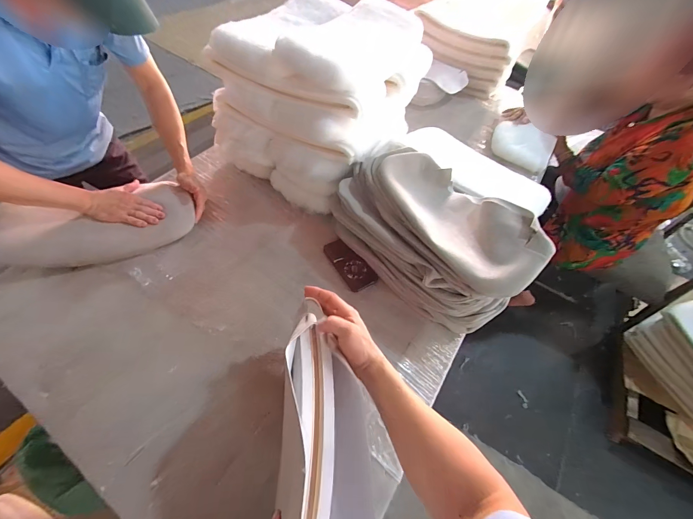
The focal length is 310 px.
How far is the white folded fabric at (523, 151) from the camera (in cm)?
115.8
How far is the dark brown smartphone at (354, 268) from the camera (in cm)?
83.3
